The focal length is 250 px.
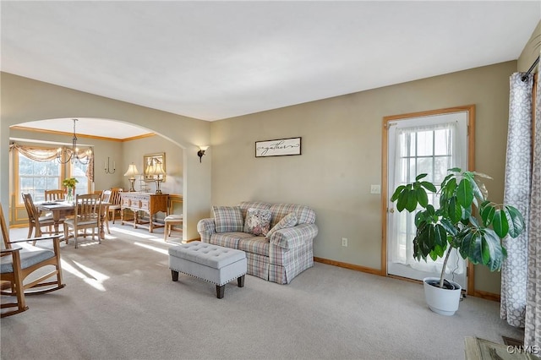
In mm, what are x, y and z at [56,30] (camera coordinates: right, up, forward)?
(-1804, 1256, 2135)

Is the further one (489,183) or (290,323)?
(489,183)

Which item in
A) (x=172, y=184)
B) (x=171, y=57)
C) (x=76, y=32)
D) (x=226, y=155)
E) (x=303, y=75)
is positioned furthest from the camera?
(x=172, y=184)

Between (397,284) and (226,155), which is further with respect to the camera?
(226,155)

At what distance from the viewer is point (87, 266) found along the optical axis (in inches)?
145

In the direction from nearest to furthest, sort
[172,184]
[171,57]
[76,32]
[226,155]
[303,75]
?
[76,32], [171,57], [303,75], [226,155], [172,184]

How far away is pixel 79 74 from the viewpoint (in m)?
3.03

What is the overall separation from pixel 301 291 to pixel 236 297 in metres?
0.76

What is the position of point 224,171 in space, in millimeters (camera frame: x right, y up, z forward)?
(-959, 185, 5281)

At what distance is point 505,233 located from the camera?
1991 mm

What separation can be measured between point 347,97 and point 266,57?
161cm

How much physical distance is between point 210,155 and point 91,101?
2.31 metres

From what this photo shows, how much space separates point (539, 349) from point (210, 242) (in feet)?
11.3

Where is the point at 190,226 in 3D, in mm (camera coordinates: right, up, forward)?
(-1618, -933, 5137)

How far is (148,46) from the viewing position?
2398mm

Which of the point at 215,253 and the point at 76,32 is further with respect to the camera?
the point at 215,253

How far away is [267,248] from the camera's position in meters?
3.30

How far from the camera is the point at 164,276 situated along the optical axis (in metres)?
3.36

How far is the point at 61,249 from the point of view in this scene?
14.8ft

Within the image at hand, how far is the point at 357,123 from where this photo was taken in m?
3.64

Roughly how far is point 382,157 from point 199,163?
3518 millimetres

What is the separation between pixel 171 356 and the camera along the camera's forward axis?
73.5 inches

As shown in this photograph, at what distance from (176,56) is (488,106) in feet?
11.2
